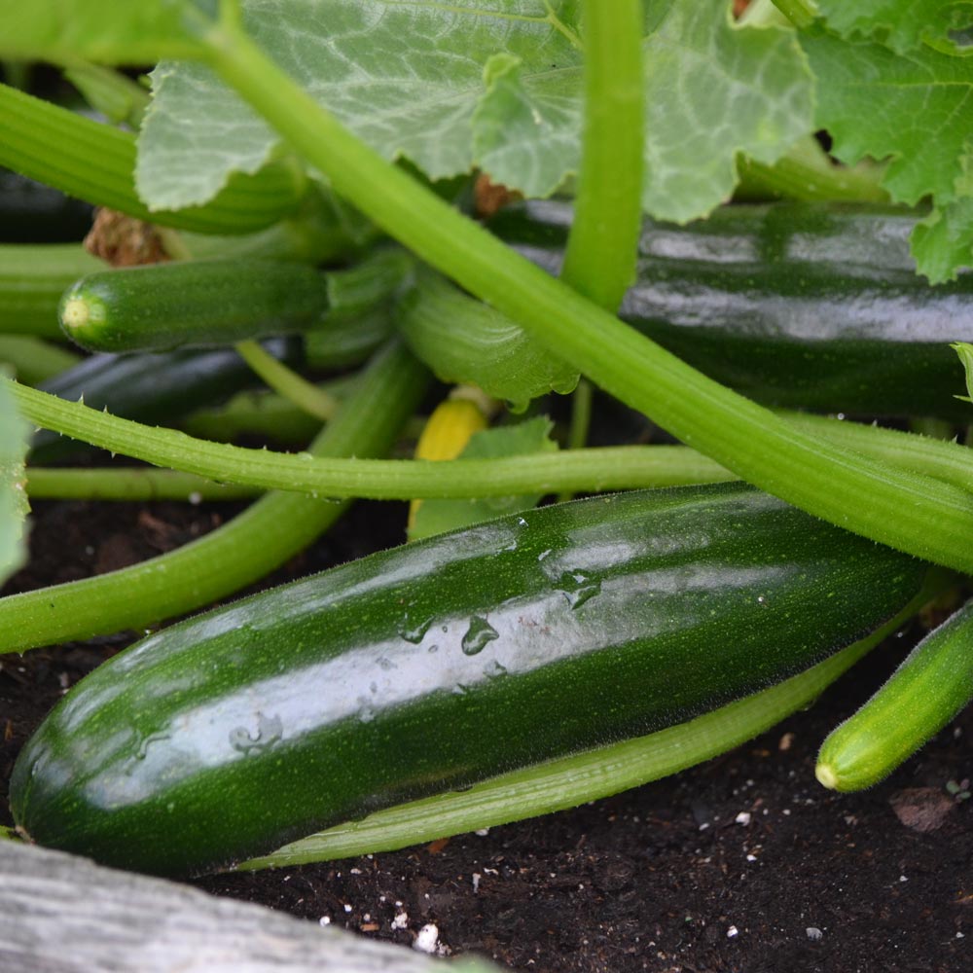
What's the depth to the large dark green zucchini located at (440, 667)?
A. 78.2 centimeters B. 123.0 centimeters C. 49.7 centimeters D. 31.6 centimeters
C
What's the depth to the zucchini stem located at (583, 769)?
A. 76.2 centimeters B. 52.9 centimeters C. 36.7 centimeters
B
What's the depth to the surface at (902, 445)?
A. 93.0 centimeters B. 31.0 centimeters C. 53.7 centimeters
C
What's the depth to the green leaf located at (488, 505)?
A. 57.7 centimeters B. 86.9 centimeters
A
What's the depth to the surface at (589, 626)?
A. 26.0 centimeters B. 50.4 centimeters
B
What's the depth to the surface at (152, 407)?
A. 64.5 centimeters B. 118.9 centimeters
A
